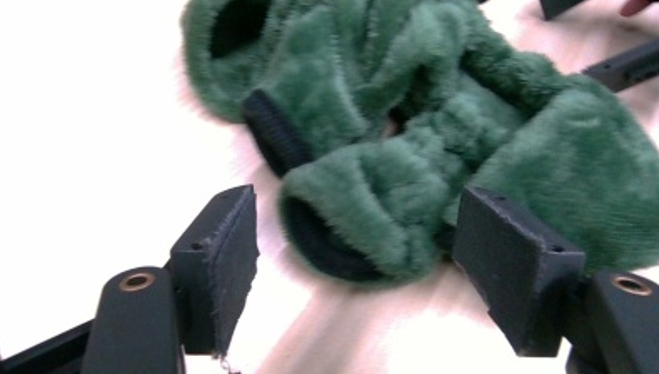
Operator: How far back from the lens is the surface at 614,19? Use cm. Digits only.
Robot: 28.2
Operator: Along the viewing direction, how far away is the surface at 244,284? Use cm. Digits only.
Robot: 9.0
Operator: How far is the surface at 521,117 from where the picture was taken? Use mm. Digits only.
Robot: 152
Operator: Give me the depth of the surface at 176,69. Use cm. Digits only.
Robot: 21.1
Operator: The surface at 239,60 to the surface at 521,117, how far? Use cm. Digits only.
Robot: 14.9
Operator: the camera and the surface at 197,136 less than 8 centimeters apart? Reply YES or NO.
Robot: NO.
